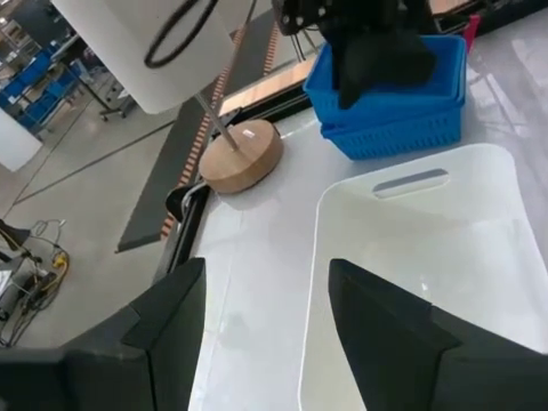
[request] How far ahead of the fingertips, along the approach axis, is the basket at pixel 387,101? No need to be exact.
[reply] Around 31 centimeters.
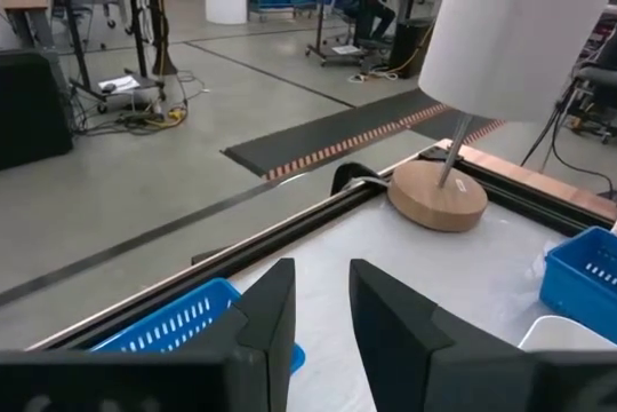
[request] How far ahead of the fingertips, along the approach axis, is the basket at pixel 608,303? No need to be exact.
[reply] Around 21 centimeters.
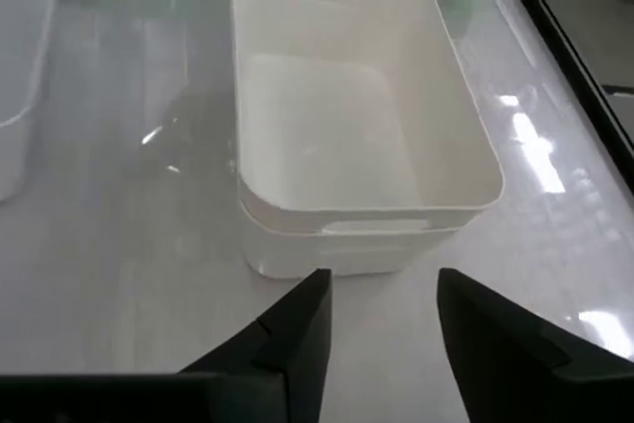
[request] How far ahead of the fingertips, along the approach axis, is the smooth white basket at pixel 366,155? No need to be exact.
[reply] Around 24 centimeters.
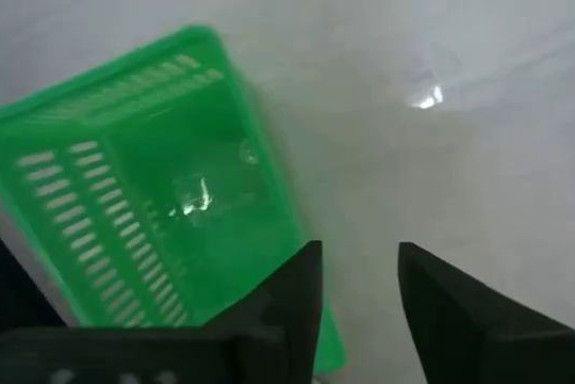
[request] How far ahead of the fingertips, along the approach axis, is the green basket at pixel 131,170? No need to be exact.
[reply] Around 10 centimeters.
